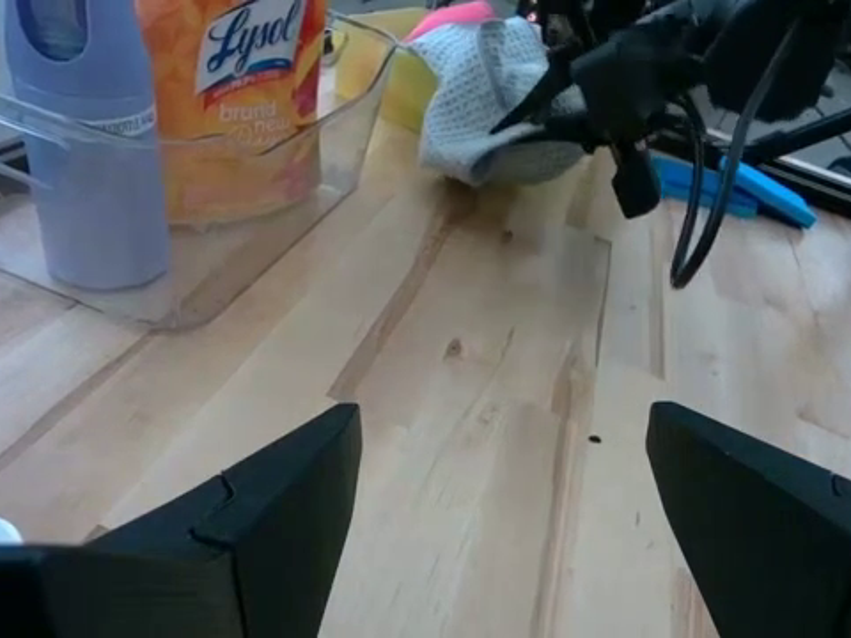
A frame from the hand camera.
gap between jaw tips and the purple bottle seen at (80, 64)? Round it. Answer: About 23 centimetres from the purple bottle seen at (80, 64).
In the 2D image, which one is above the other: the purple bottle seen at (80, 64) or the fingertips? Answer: The purple bottle seen at (80, 64) appears above the fingertips in the 2D image.
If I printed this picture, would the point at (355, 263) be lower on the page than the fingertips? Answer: No.
